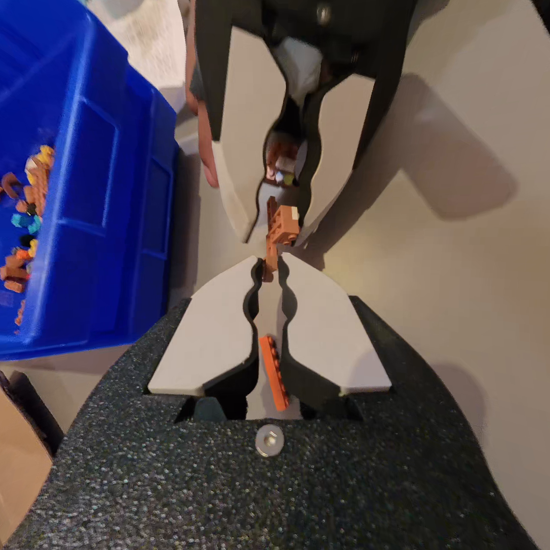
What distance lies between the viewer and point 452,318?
144 millimetres

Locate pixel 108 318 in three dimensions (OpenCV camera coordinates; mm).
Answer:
(-108, 28, 156)

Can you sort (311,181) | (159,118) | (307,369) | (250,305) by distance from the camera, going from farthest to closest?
1. (159,118)
2. (311,181)
3. (250,305)
4. (307,369)

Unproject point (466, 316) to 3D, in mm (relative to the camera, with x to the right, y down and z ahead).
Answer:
(111, 24, 142)

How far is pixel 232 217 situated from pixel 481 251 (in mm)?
149

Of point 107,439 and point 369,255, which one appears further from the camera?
point 369,255

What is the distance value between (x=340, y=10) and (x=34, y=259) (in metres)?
0.183

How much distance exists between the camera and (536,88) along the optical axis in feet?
0.501

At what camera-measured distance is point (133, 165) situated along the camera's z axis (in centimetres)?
17.8

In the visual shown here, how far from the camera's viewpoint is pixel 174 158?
9.52 inches

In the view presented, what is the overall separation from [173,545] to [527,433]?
0.172m

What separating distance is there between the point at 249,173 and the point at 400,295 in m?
0.118

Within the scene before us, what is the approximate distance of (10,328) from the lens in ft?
0.719

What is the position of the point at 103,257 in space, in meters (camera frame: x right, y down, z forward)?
(-0.105, -0.011, 0.147)

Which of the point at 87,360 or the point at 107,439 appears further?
the point at 87,360

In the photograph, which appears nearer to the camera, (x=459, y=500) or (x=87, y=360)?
(x=459, y=500)

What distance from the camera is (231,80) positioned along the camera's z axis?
102mm

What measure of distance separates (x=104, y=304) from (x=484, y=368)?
226 millimetres

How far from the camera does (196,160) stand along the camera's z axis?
23.8 cm

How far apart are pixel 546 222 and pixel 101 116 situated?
269 mm

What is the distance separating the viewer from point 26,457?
0.748 feet

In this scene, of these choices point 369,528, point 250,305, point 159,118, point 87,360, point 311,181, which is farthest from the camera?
point 87,360

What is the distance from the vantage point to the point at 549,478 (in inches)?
4.66
